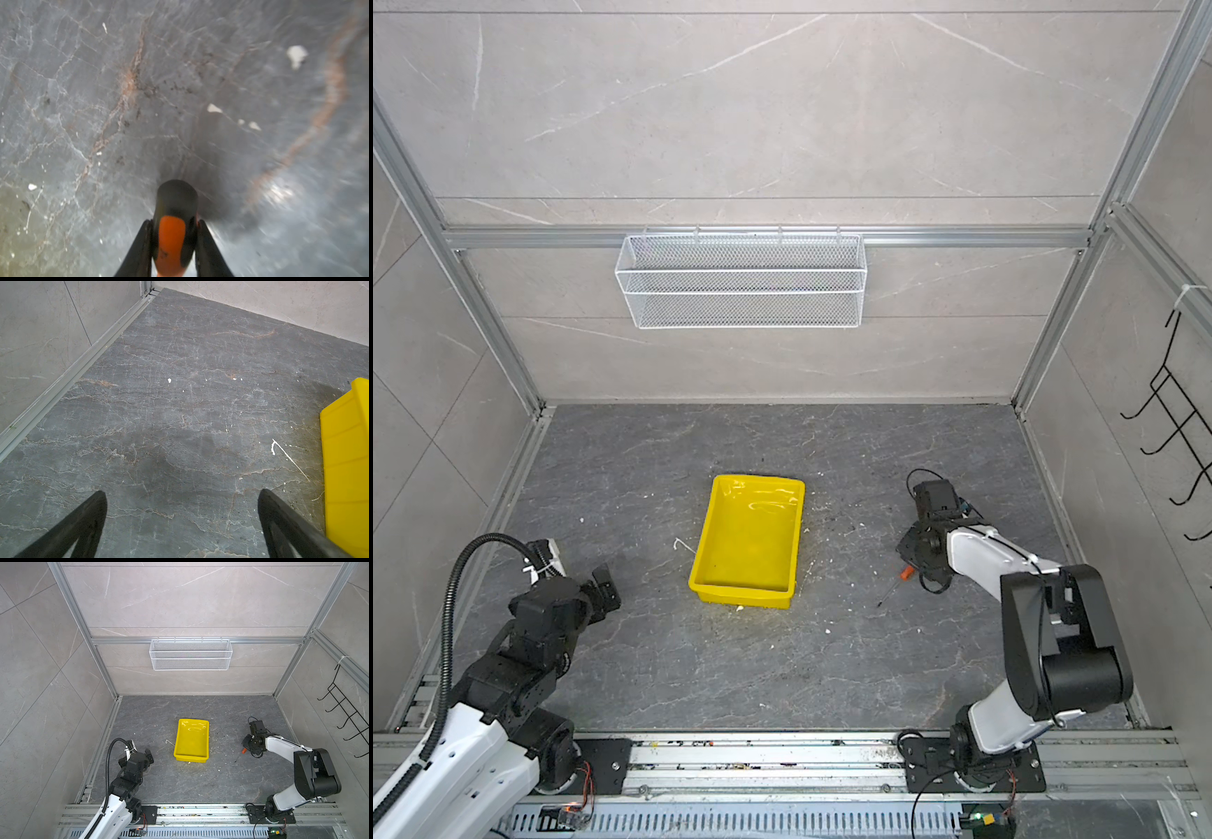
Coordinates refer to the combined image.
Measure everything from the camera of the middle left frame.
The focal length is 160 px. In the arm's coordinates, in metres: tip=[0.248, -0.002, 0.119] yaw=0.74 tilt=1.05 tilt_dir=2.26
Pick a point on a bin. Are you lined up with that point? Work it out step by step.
Bin: at (364, 460)
Where the gripper would land if it went straight down: (172, 514)
Error right in the picture ≈ 0.212 m
Error up in the picture ≈ 0.045 m
Picture right, in the arm's axes = (cos(yaw), sin(yaw)) = (cos(0.74), sin(0.74)) = (0.738, 0.674)
Picture up, in the arm's axes = (-sin(yaw), cos(yaw)) = (-0.674, 0.738)
Move = error right × picture right + error up × picture up = 0.212 × (0.738, 0.674) + 0.045 × (-0.674, 0.738) = (0.126, 0.176) m
Target = tip + move = (0.248, -0.002) + (0.126, 0.176) = (0.374, 0.174) m
Length of the move = √(0.126² + 0.176²) = 0.216 m
Lined up (within 0.02 m)? 0.216 ≥ 0.02, so no
